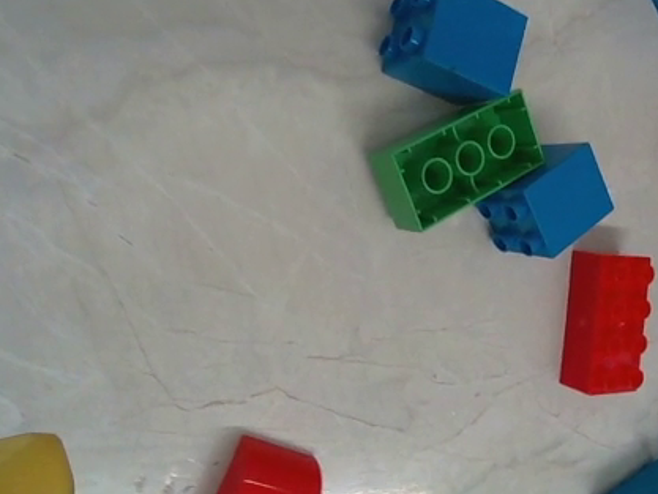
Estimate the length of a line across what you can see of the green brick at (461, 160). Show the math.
Actual size ≈ 6.6 cm
Edge pixels: (384, 198), (532, 127)
Size in the image = √((532 - 384)² + (198 - 127)²) = 164 px
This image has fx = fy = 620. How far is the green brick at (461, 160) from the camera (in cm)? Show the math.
Distance = focal length × actual size / size in the image = 620 × 6.6 / 164 = 25.0 cm
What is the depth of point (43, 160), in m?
0.189
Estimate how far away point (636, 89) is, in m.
0.301
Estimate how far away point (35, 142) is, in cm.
18.7
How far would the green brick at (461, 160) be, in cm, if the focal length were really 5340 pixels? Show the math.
Distance = focal length × actual size / size in the image = 5340 × 6.6 / 164 = 214.9 cm
